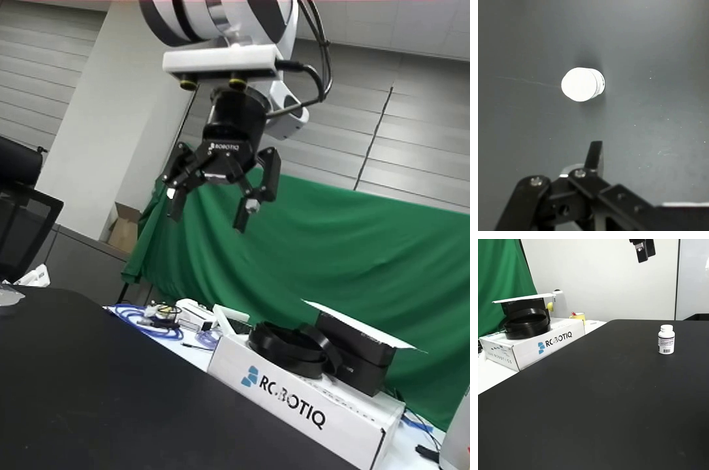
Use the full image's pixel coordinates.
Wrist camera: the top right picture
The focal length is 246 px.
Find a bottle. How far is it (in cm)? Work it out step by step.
Pixel: (580, 84)
Opposite edges: (583, 67), (583, 101)
Size in pixels = 101 − 67 = 34 px
True size ≈ 5.8 cm
Distance from the camera = focal length × true size / size in pixels = 246 × 5.8 / 34 = 42.0 cm
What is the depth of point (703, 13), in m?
0.44
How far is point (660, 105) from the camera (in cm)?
47.8
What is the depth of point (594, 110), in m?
0.50
